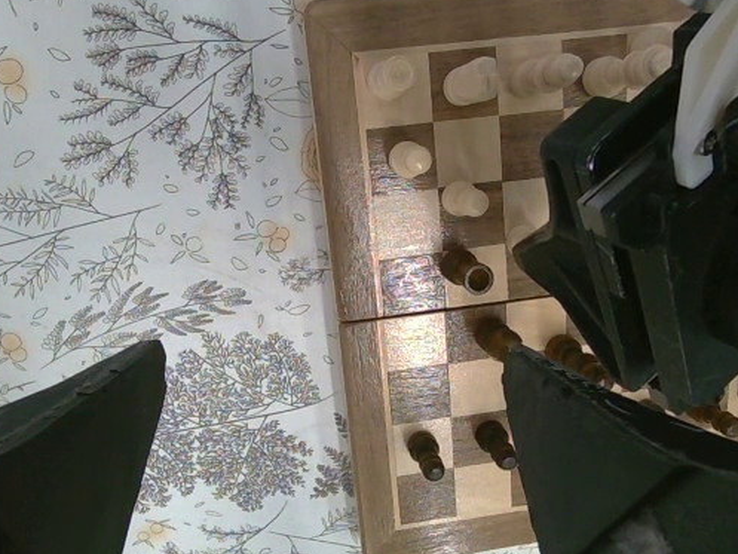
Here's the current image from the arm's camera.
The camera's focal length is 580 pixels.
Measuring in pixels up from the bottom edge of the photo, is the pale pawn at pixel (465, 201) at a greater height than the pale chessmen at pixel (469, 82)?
no
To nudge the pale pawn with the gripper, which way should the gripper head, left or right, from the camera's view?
right
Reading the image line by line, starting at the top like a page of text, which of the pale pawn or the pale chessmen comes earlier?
the pale chessmen
